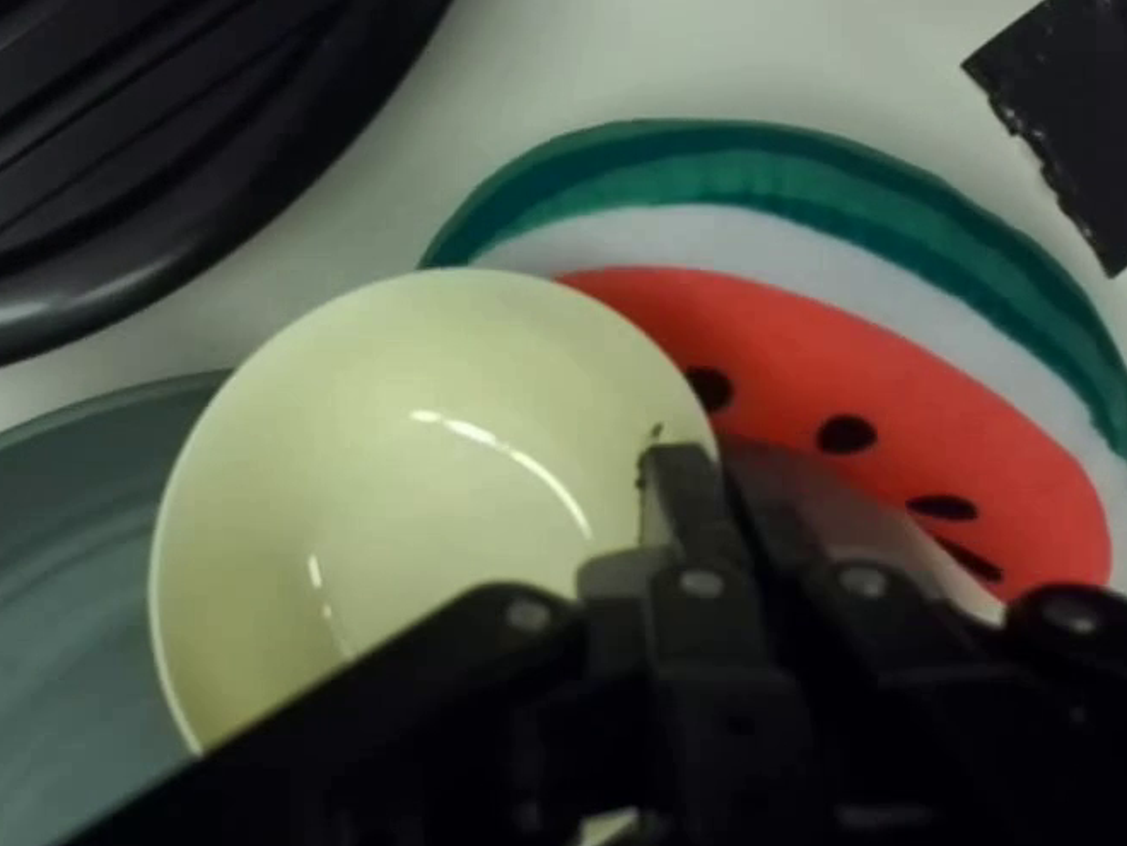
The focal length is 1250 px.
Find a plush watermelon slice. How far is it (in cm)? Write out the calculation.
Pixel: (858, 311)
Edge pixels: (767, 439), (921, 173)
Apparent span = sqrt((921 - 767)^2 + (439 - 173)^2) = 307 px
True span ≈ 4.7 cm
Distance from the camera = focal length * true span / apparent span = 1250 * 4.7 / 307 = 19.1 cm
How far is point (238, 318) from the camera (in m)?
0.234
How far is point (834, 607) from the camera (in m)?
0.124
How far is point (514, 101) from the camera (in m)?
0.232
